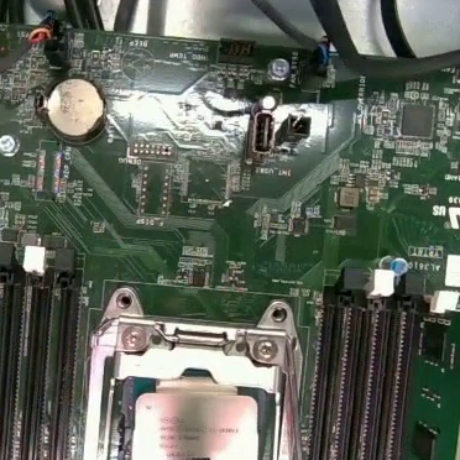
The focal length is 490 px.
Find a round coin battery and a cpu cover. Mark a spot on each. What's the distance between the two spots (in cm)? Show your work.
Round coin battery: pixel (74, 106), depth ≈ 17.0 cm
Cpu cover: pixel (195, 340), depth ≈ 17.2 cm
Gap across the image ≈ 9.1 cm
Depth gap = 17.2 - 17.0 = 0.2 cm
Straight-line distance = sqrt(gap across the image^2 + depth gap^2) = sqrt(9.1^2 + 0.2^2) = 9.1 cm
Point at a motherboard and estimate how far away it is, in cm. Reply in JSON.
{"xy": [176, 228], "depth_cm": 17.7}
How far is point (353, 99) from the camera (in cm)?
17.6
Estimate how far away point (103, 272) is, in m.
0.177
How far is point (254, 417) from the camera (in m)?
0.170
